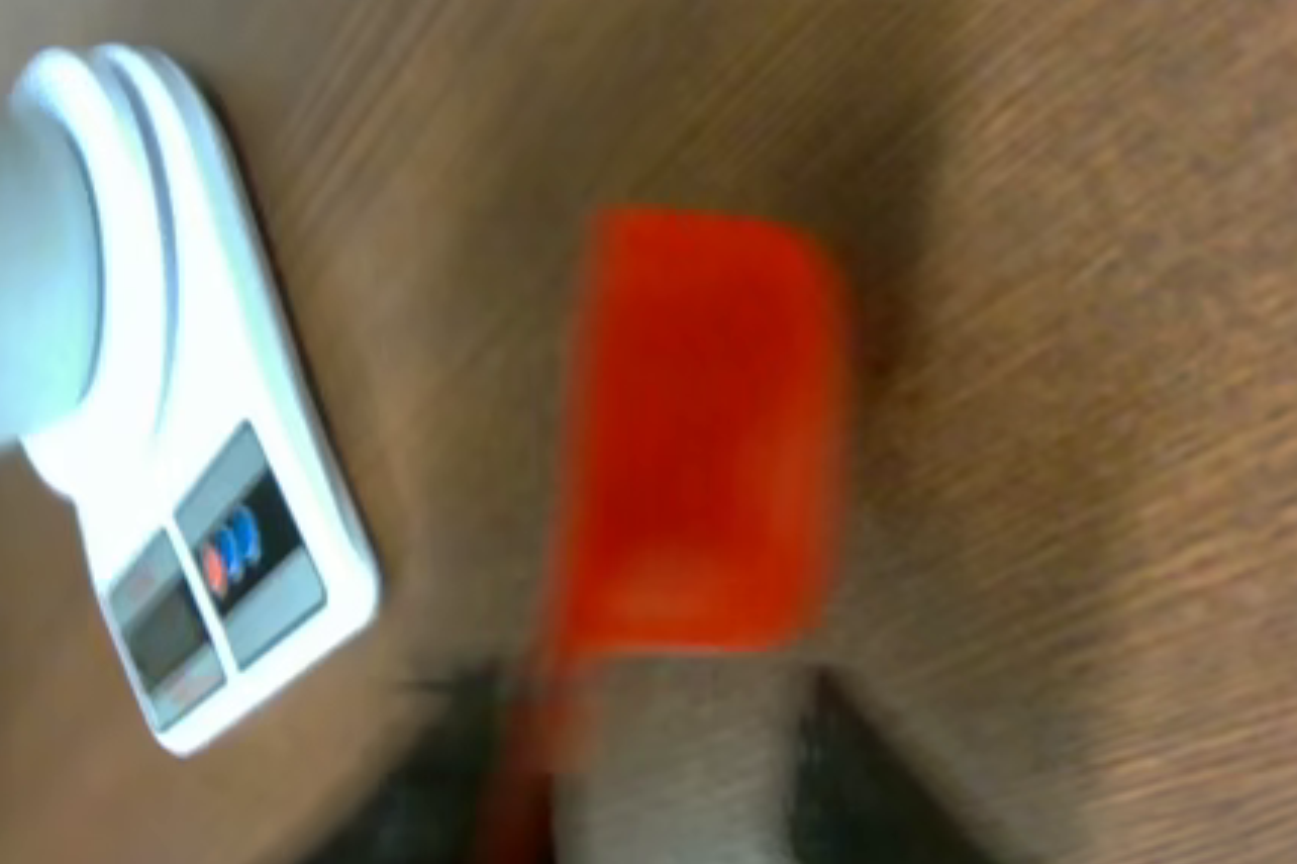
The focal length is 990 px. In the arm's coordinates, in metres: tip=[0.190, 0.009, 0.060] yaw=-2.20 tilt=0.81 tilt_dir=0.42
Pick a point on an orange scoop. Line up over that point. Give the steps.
Orange scoop: at (701, 422)
Going straight down, the gripper lands at: (984, 560)
Offset right in the picture ≈ -0.012 m
Offset up in the picture ≈ 0.025 m
Picture right, in the arm's axes = (cos(yaw), sin(yaw)) = (cos(-2.20), sin(-2.20)) = (-0.589, -0.808)
Picture up, in the arm's axes = (-sin(yaw), cos(yaw)) = (0.808, -0.589)
Move = offset right × picture right + offset up × picture up = -0.012 × (-0.589, -0.808) + 0.025 × (0.808, -0.589) = (0.027, -0.005) m
Goal = tip + move = (0.190, 0.009) + (0.027, -0.005) = (0.217, 0.004) m
Distance to move = √(0.027² + (-0.005)²) = 0.027 m
Already lined up (within 0.02 m)? 0.027 ≥ 0.02, so no
